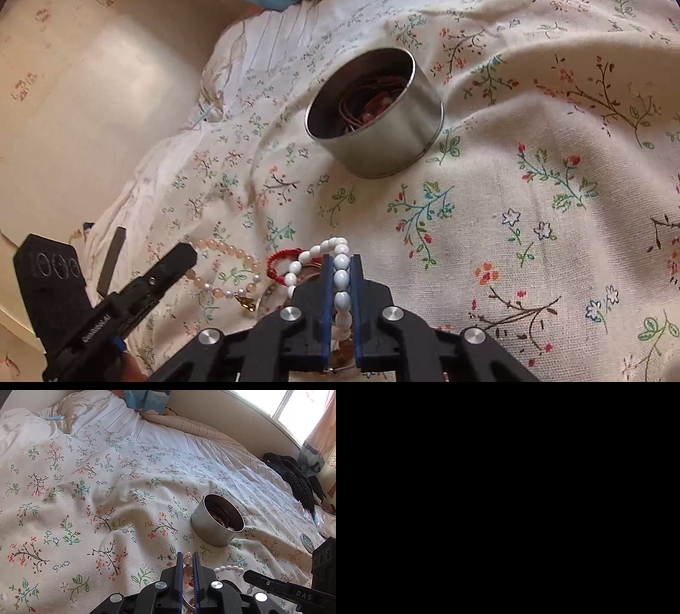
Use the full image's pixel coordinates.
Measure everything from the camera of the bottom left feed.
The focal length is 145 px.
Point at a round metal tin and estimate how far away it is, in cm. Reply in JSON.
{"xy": [216, 523], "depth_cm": 23.6}
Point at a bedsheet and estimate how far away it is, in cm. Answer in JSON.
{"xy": [93, 508], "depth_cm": 21.7}
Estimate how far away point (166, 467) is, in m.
0.378
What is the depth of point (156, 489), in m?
0.279
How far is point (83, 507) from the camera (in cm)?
19.9
